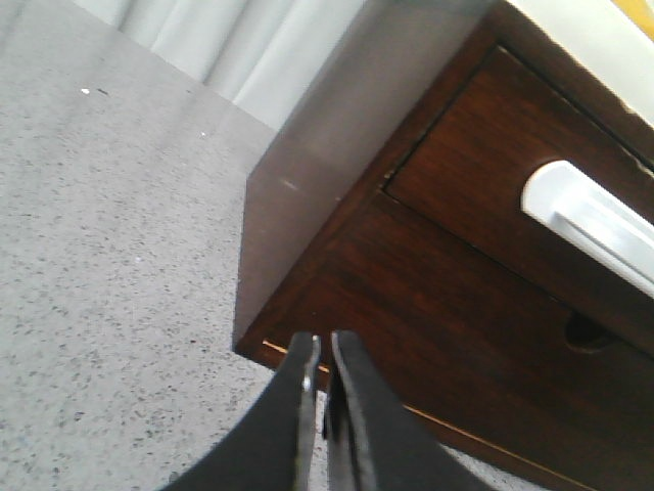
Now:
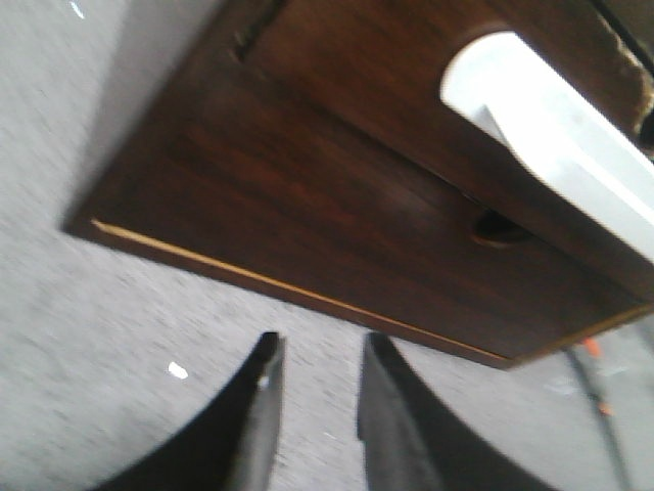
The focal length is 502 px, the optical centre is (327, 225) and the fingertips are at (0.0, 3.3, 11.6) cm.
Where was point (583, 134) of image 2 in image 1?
[631, 227]
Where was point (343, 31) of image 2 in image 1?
[452, 166]
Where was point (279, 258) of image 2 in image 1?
[403, 373]
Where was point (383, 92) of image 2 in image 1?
[480, 209]
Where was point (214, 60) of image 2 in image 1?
[368, 192]
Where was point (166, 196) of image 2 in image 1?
[319, 309]
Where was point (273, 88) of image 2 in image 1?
[404, 211]
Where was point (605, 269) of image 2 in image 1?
out of view
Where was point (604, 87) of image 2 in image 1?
[637, 195]
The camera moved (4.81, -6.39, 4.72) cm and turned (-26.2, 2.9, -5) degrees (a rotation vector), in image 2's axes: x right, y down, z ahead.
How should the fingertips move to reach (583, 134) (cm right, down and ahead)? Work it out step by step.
In image 1: (631, 227)
Lens distortion: small
With the camera's turn undone = (631, 227) rotated by (26.2, -2.9, 5) degrees = (633, 14)
Shift in y = 14 − 134 = -120 px
Pixels from centre = 14 − 225 = -211 px
Depth = (focal length × move down − pixels from centre × move ahead) ÷ shift = (502 × (-6.39) − (-211) × 4.72) ÷ (-120) = (-3207.78 − (-995.92)) ÷ (-120) = -2211.86 ÷ (-120) = 18.4 cm
Right of the camera = (x − centre x) × depth ÷ focal length = (583 − 327) × 18.4 ÷ 502 = 9.4 cm
Down from the camera = (y − centre y) × depth ÷ focal length = (134 − 225) × 18.4 ÷ 502 = -3.3 cm
Offset = (right, down, depth) − fingertips = (9.4, -3.3, 18.4) − (0.0, 3.3, 11.6) = (9.4, -6.6, 6.8) cm
Between the fingers? no
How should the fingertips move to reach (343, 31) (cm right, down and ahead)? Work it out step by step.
In image 1: (452, 166)
Lens distortion: small
With the camera's turn undone = (452, 166) rotated by (26.2, -2.9, 5) degrees = (461, -84)
Shift in x = 461 − 343 = 118 px
Pixels from centre = 461 − 327 = 134 px
Depth = (focal length × move right − pixels from centre × move ahead) ÷ shift = (502 × 4.81 − 134 × 4.72) ÷ 118 = (2414.62 − 632.48) ÷ 118 = 1782.14 ÷ 118 = 15.1 cm
Right of the camera = (x − centre x) × depth ÷ focal length = (343 − 327) × 15.1 ÷ 502 = 0.5 cm
Down from the camera = (y − centre y) × depth ÷ focal length = (31 − 225) × 15.1 ÷ 502 = -5.8 cm
Offset = (right, down, depth) − fingertips = (0.5, -5.8, 15.1) − (0.0, 3.3, 11.6) = (0.5, -9.1, 3.5) cm
Between the fingers? no
